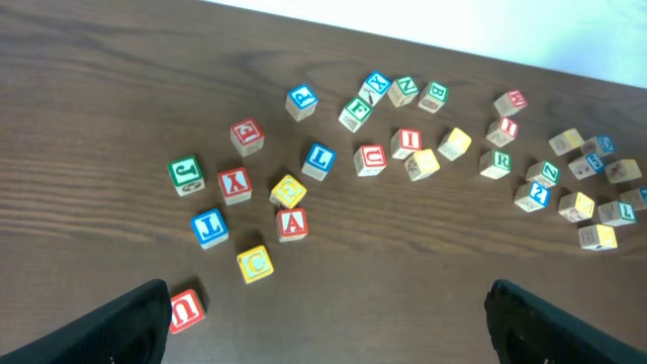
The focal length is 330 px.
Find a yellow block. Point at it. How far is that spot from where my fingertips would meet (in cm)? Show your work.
Where the fingertips would meet: pixel (322, 298), depth ≈ 9.5 cm
Yellow block: pixel (288, 192), depth ≈ 37.4 cm
Forward = object depth − fingertip depth = 37.4 − 9.5 = 27.9 cm
Right of the fingertips ≈ -4.1 cm
Down from the fingertips ≈ -2.2 cm
Total distance = √(forward² + right² + down²) = √(27.9² + (-4.1)² + (-2.2)²) = 28.3 cm
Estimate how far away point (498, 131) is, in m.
0.493
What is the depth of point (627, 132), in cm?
60.8
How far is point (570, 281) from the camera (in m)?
0.462
